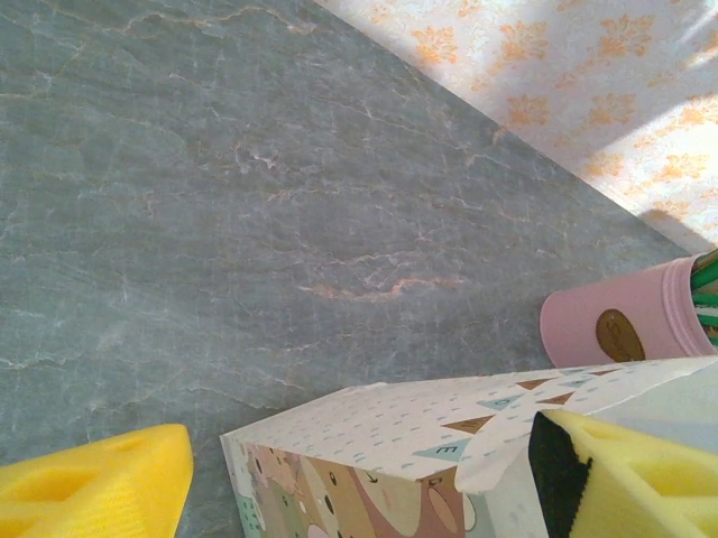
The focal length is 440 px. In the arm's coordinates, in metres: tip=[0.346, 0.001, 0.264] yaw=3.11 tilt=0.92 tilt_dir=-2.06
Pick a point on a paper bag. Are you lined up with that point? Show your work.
Paper bag: pixel (422, 458)
Where the gripper would land if it went straight down: (177, 430)
Error right in the image ≈ 0.032 m
Error up in the image ≈ -0.007 m
Image right, in the arm's axes = (cos(yaw), sin(yaw)) = (cos(3.11), sin(3.11)) = (-1.000, 0.032)
Image up, in the arm's axes = (-sin(yaw), cos(yaw)) = (-0.032, -1.000)
Move = error right * image right + error up * image up = 0.032 * (-1.000, 0.032) + (-0.007) * (-0.032, -1.000) = (-0.032, 0.008) m
Goal = tip + move = (0.346, 0.001) + (-0.032, 0.008) = (0.314, 0.009) m
Distance to move = sqrt((-0.032)^2 + 0.008^2) = 0.033 m
Lined up (within 0.02 m)? 0.033 >= 0.02, so no
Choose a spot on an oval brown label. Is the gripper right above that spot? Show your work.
Oval brown label: pixel (619, 341)
Where the gripper would land if it went straight down: (177, 430)
Error right in the image ≈ 0.374 m
Error up in the image ≈ 0.077 m
Image right, in the arm's axes = (cos(yaw), sin(yaw)) = (cos(3.11), sin(3.11)) = (-1.000, 0.032)
Image up, in the arm's axes = (-sin(yaw), cos(yaw)) = (-0.032, -1.000)
Move = error right * image right + error up * image up = 0.374 * (-1.000, 0.032) + 0.077 * (-0.032, -1.000) = (-0.376, -0.065) m
Goal = tip + move = (0.346, 0.001) + (-0.376, -0.065) = (-0.030, -0.064) m
Distance to move = sqrt((-0.376)^2 + (-0.065)^2) = 0.382 m
Lined up (within 0.02 m)? 0.382 >= 0.02, so no
